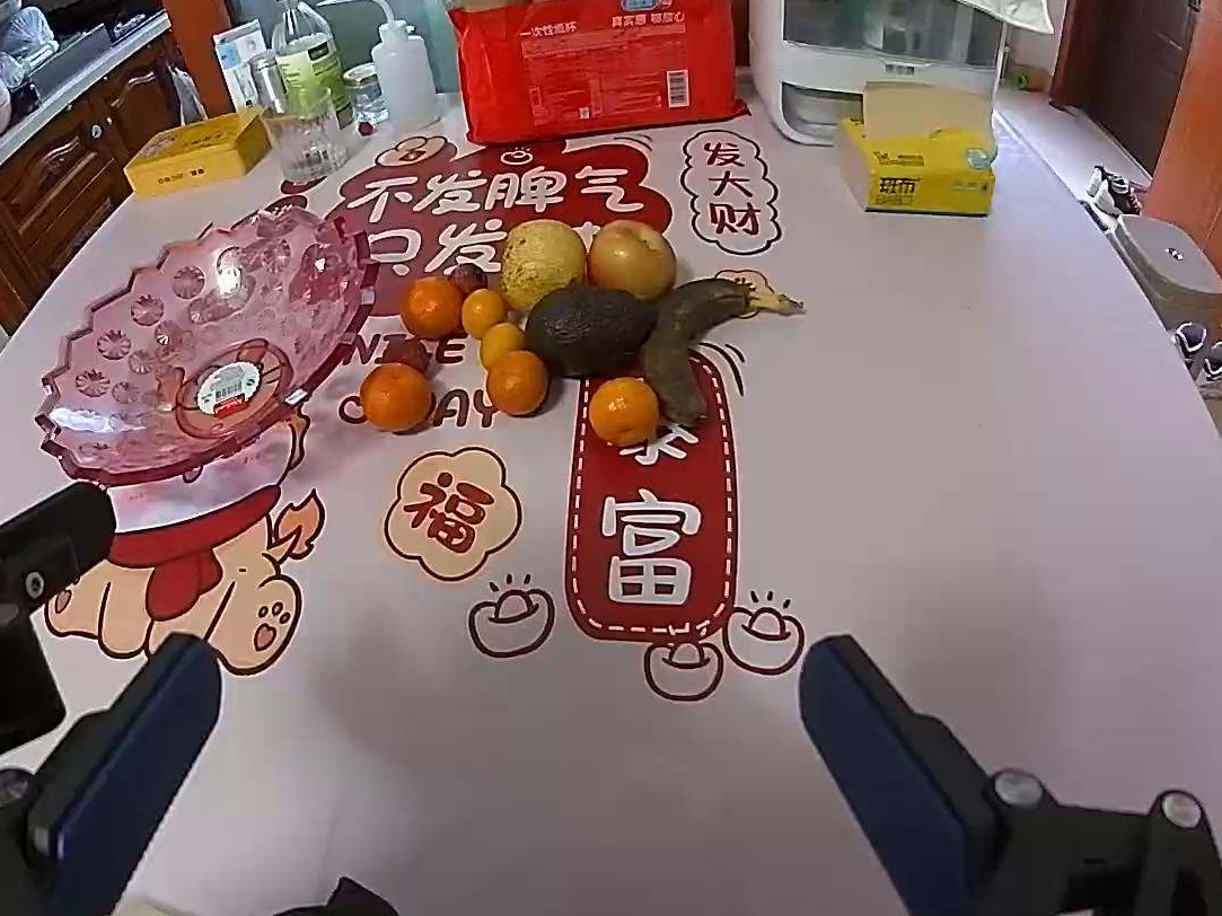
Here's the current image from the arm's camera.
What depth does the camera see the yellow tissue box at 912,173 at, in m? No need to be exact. 0.50 metres
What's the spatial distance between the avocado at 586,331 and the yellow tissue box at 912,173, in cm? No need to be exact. 35 centimetres
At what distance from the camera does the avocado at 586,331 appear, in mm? 427 millimetres
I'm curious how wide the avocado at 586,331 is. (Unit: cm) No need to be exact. 8 centimetres
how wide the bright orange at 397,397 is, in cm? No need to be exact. 5 centimetres
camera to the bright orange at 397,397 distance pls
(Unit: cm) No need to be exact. 43 centimetres
